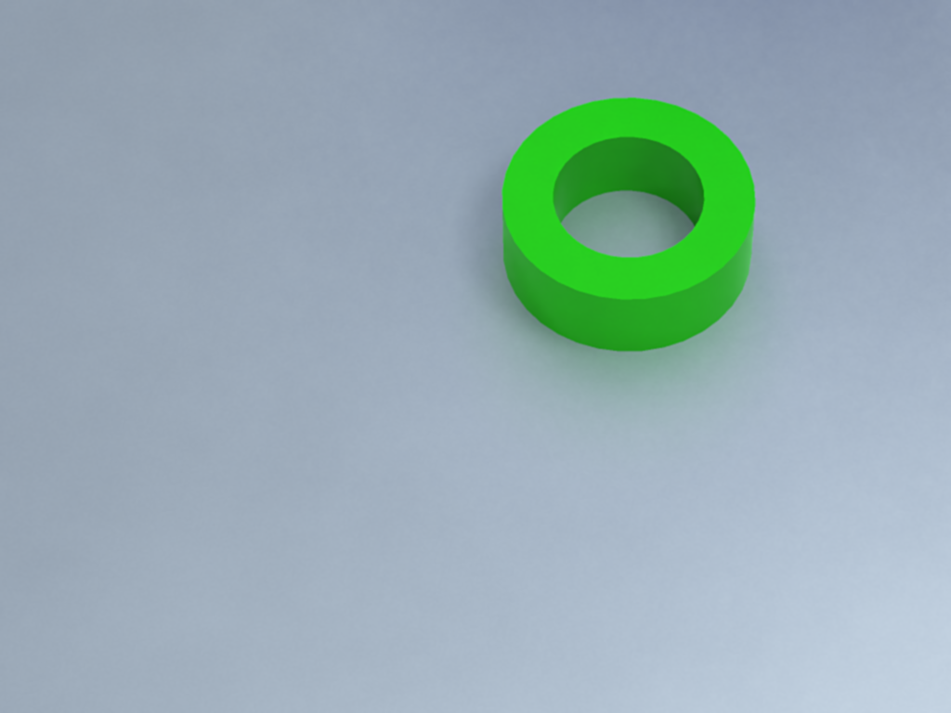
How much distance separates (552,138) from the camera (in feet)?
2.449

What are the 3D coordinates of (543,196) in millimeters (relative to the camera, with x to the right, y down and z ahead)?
(14, -34, 738)

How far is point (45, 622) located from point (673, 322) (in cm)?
14.5

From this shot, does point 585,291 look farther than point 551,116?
No

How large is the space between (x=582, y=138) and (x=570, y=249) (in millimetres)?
29

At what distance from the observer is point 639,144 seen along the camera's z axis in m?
0.748

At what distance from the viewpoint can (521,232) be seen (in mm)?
732

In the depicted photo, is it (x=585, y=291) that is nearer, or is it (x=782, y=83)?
(x=585, y=291)

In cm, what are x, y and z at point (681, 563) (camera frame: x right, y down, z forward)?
(4.2, 4.2, 70.8)

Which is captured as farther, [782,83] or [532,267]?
[782,83]

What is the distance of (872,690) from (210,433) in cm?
14.8

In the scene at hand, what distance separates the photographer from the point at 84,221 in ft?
2.493

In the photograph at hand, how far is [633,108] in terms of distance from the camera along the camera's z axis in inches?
29.55

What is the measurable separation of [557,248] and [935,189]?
0.090 meters

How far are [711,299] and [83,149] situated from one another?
14.6 cm

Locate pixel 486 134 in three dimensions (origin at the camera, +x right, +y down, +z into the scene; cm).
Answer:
(0.2, -4.9, 77.2)

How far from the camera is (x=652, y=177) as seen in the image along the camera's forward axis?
0.756 m

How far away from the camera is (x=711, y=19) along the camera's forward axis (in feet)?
2.589

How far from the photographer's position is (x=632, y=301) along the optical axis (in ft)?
2.371

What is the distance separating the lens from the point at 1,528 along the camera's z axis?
71.5 centimetres

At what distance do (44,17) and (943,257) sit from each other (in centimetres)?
21.1
